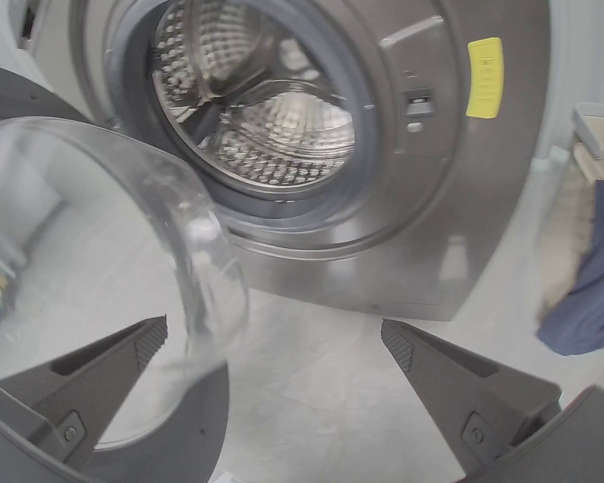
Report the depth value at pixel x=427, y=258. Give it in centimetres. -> It's 28.1 cm away.
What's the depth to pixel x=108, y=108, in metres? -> 0.202 m or so.
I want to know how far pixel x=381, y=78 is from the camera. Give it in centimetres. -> Around 13.5 cm.
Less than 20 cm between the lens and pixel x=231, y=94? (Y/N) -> N
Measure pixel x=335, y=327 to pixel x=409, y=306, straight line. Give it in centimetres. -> roughly 18.4 cm
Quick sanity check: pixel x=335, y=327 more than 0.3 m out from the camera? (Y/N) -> Y
